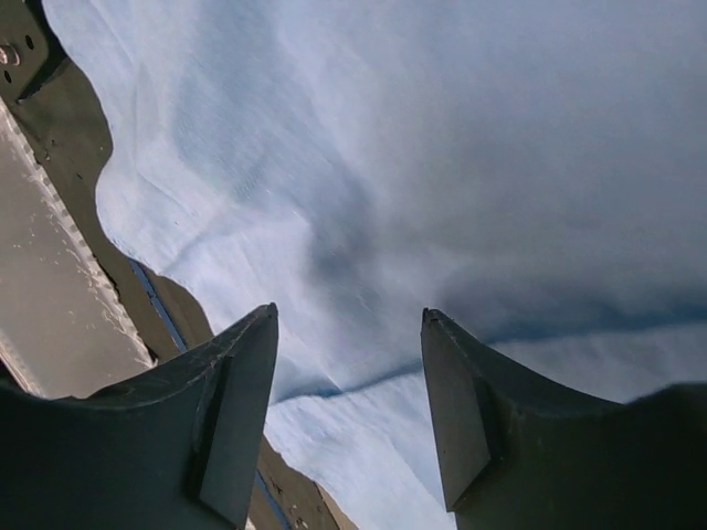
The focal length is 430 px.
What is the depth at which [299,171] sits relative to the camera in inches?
6.11

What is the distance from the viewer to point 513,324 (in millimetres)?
136

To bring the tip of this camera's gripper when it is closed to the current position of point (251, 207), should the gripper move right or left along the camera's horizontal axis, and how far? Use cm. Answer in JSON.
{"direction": "left", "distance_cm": 3.8}

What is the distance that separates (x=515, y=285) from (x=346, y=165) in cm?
6.6

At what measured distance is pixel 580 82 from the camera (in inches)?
3.84

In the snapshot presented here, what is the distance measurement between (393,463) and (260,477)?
0.463 feet

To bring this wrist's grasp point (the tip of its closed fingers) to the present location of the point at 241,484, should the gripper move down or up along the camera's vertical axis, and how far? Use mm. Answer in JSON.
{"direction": "down", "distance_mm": 36}

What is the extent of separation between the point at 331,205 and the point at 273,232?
0.114ft

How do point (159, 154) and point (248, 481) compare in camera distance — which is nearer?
point (248, 481)

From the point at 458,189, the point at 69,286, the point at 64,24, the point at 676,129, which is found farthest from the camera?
the point at 69,286

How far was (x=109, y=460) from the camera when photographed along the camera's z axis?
0.055 metres

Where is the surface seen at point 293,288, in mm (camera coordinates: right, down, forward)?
(-26, 10, 185)

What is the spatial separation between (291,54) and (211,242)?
0.094 meters

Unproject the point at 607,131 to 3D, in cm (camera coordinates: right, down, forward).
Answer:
(5.8, -3.1, 9.9)

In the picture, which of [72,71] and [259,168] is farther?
[72,71]

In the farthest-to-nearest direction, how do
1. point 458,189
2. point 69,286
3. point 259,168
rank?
point 69,286 → point 259,168 → point 458,189

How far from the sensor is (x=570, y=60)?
0.317 feet

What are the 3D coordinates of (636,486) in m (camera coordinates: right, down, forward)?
(0.027, 0.021, 0.041)

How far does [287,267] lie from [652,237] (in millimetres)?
127

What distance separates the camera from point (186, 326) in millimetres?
258

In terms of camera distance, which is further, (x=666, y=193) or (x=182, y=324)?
(x=182, y=324)

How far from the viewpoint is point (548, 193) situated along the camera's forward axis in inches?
4.41

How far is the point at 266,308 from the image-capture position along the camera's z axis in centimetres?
14.1

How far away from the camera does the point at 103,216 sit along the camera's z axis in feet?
0.655

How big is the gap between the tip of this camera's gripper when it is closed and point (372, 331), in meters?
0.026

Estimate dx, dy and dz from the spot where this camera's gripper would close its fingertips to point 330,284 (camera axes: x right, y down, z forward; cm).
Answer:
(-0.7, -1.0, 2.2)

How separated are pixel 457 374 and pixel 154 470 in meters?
0.062
